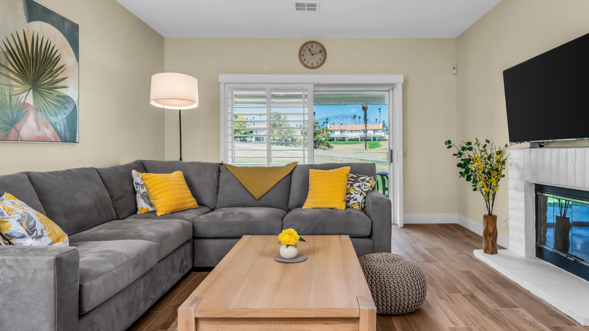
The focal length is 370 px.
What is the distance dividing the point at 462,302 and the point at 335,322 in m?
1.44

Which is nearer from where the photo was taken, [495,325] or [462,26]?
[495,325]

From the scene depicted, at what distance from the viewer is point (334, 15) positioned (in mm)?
4260

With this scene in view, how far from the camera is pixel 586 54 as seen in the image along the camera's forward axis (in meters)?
2.43

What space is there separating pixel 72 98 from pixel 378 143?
394 centimetres

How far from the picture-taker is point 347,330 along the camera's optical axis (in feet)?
4.80

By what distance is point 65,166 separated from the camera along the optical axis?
3144 millimetres

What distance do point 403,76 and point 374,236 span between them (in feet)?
9.12

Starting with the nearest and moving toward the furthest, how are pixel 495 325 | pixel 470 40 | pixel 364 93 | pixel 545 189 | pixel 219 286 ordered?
pixel 219 286, pixel 495 325, pixel 545 189, pixel 470 40, pixel 364 93

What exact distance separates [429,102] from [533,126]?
6.97ft

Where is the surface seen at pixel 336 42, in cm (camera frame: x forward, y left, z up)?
(506, -58, 170)

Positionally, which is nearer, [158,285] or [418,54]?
[158,285]

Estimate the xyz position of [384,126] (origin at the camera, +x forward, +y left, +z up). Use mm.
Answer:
(5480, -1336, 576)

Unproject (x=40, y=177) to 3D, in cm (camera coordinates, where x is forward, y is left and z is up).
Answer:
(250, 167, -8)

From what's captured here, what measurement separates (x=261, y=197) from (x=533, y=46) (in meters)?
2.88

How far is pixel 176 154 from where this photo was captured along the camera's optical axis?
517 cm

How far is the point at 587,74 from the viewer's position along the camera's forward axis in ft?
7.99

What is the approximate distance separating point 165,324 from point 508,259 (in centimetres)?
284

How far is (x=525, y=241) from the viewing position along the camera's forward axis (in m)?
3.32

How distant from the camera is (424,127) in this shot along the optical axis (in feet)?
16.8

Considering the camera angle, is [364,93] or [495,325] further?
[364,93]

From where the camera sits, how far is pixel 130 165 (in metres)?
3.60

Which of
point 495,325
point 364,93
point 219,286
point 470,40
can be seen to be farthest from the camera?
point 364,93
